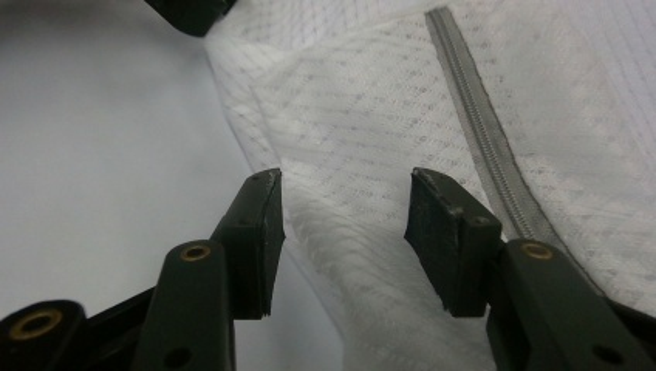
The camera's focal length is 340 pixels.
Of the spot at pixel 461,19 and the spot at pixel 132,333, the one with the larger depth is the spot at pixel 461,19.
The estimated depth of the spot at pixel 446,23 from the camera is 15.3 centimeters.
The distance from the camera to the spot at pixel 655,255 is 10.8 centimeters.
In terms of distance to the camera, between the spot at pixel 297,223 and the spot at pixel 181,105 the larger belongs to the spot at pixel 181,105.
